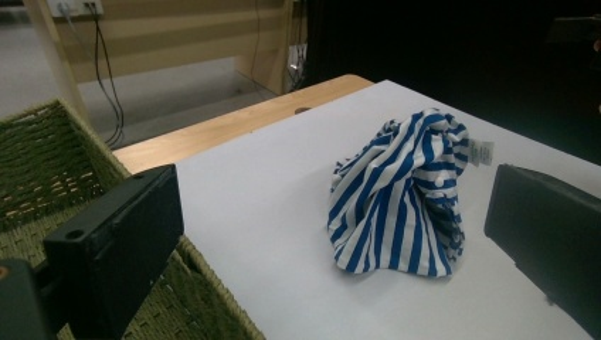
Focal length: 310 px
| estimated 3D distance, the point at (6,114) to the cloth near (404,197) | 218.8 cm |
| the cloth near (404,197) z-depth | 30.0 cm |
| depth reading for the point at (399,157) | 26.9 cm |
